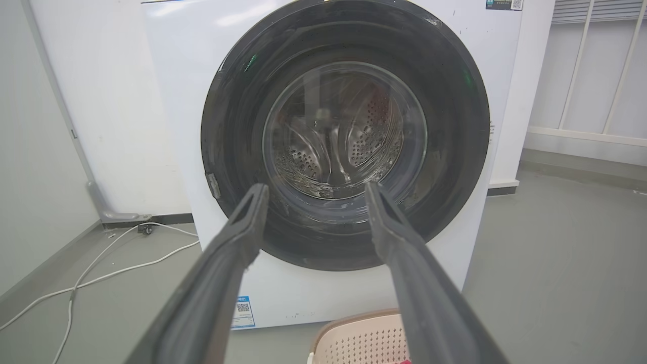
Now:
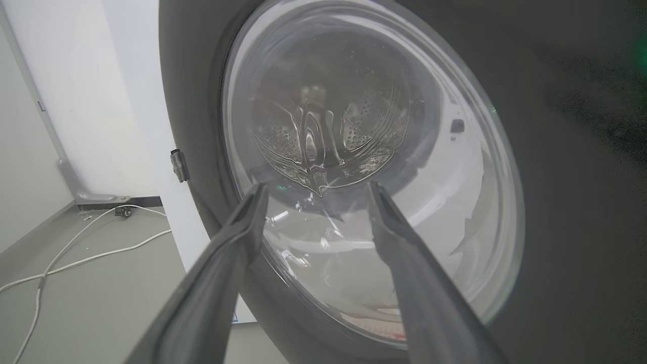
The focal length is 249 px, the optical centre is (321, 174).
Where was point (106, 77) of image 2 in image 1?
[135, 107]
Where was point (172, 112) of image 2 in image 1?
[208, 141]
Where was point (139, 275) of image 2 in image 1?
[162, 287]
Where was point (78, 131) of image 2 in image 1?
[107, 156]
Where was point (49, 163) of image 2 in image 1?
[79, 184]
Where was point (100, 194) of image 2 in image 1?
[124, 213]
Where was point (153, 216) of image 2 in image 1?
[173, 232]
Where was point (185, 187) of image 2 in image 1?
[216, 204]
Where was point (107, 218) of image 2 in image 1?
[130, 235]
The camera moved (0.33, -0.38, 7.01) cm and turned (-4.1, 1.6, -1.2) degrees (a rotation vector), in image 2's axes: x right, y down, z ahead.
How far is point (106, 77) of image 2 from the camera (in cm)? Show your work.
Match in image 1: (135, 107)
Lens distortion: too large to triangulate
Depth by eye ≈ 81.5 cm
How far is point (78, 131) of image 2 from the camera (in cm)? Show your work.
Match in image 1: (107, 156)
Lens distortion: too large to triangulate
Depth by eye ≈ 89.0 cm
